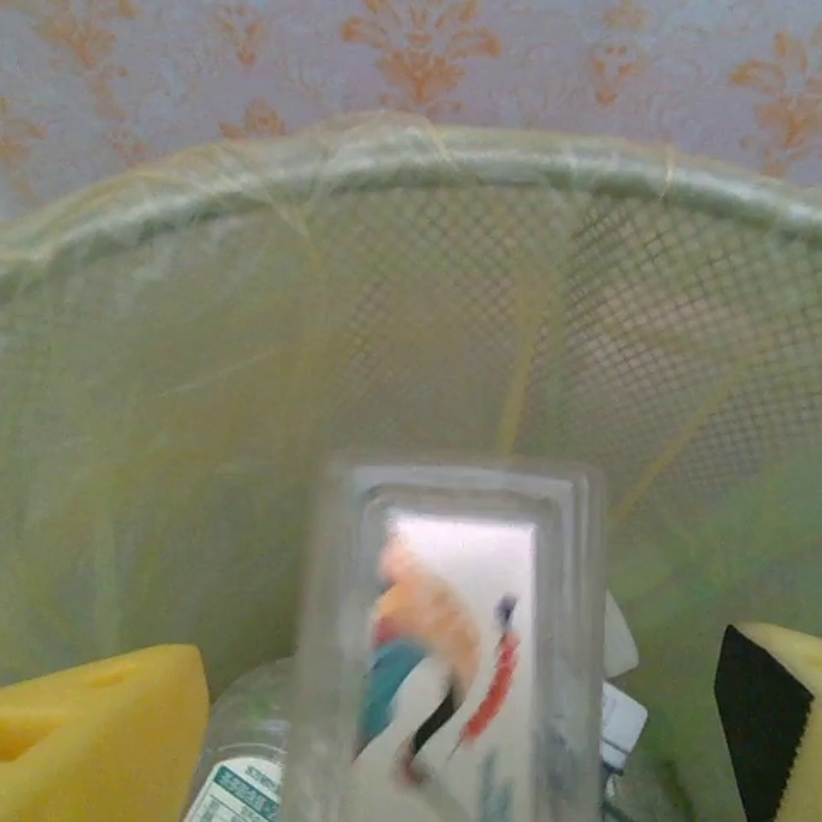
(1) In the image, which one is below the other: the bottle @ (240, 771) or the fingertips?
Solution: the bottle @ (240, 771)
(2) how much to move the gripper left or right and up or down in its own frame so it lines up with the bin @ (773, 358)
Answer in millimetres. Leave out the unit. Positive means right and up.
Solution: [64, 22]
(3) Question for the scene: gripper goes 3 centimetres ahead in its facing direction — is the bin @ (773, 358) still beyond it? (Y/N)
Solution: Y
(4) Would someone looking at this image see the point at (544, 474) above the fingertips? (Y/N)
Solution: Y
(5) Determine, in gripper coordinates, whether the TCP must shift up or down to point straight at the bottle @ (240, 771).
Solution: down
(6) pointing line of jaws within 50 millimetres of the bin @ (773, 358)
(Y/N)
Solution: N
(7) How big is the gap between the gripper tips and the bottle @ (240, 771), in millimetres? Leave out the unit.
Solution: 105
